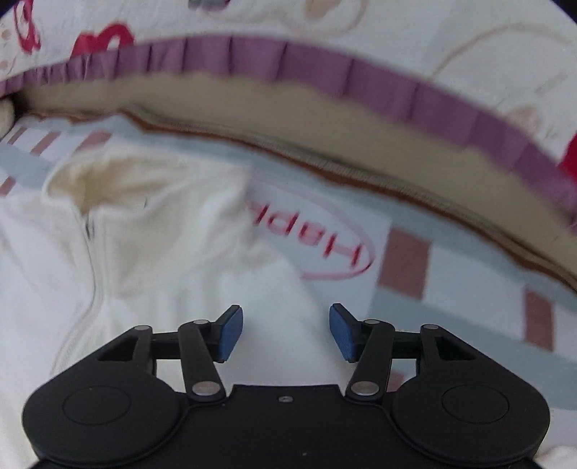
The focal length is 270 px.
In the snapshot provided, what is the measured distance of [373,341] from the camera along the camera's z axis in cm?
8.1

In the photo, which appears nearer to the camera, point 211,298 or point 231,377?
point 231,377

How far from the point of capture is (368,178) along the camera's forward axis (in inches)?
10.40

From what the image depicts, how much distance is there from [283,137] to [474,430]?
0.962 feet

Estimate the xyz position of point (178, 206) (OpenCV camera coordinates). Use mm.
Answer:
(-101, -40, 240)

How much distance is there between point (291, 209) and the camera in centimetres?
24.2

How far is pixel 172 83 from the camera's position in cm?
26.0

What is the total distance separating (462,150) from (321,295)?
0.610 feet

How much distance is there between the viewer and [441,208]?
0.817 feet

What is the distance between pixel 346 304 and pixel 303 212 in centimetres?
9.1

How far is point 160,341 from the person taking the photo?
0.086 metres

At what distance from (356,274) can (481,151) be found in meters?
0.166

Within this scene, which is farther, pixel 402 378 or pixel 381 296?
pixel 381 296

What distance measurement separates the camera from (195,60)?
0.223m

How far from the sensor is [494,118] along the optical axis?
15.3 cm

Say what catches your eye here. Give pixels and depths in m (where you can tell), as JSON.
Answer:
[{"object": "purple-frilled patterned quilt", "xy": [324, 68], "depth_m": 0.192}, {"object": "collar", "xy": [108, 180]}]

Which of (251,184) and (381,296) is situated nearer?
(381,296)

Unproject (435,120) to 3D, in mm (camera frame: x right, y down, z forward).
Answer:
(131, -111, 186)
